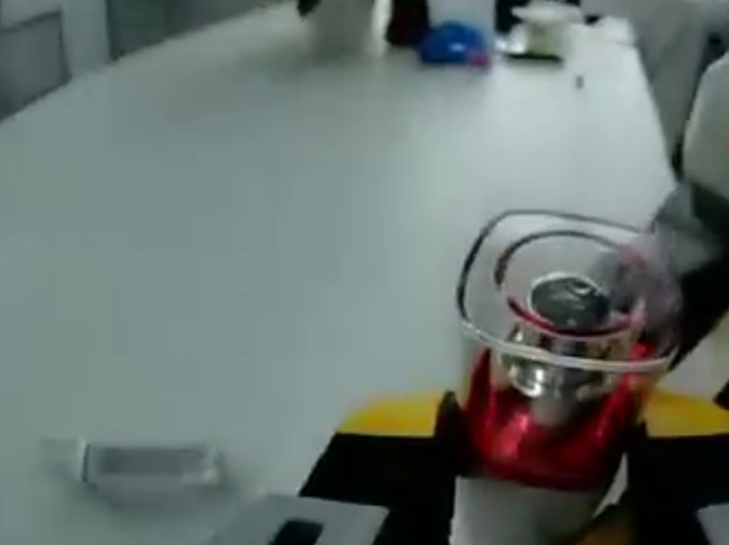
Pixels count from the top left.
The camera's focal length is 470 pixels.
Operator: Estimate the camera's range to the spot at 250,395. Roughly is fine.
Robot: about 10 in
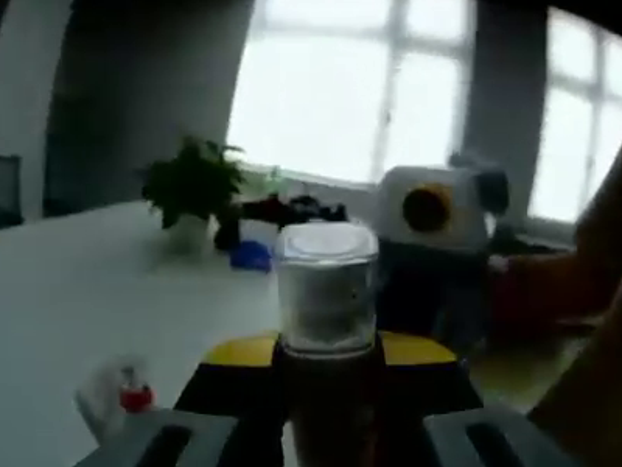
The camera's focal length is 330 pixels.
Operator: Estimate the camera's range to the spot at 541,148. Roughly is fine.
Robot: about 77 in
